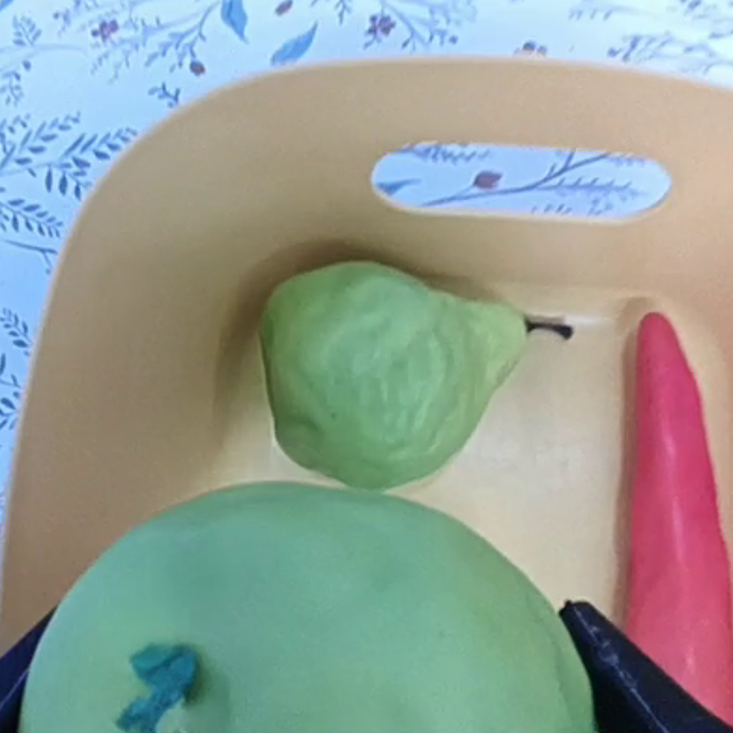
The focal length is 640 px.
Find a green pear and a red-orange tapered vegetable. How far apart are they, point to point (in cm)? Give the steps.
Green pear: at (388, 365), depth ≈ 16.5 cm
Red-orange tapered vegetable: at (677, 589), depth ≈ 16.2 cm
Offset in the image plane ≈ 11.5 cm
Depth offset = 16.5 - 16.2 = 0.3 cm
Straight-line distance = √(offset in the image plane² + depth offset²) = √(11.5² + 0.3²) = 11.5 cm
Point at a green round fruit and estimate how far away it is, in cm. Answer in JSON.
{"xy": [367, 640], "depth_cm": 6.1}
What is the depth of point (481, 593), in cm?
6.9
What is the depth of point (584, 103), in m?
0.13
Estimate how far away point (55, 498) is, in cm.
12.7
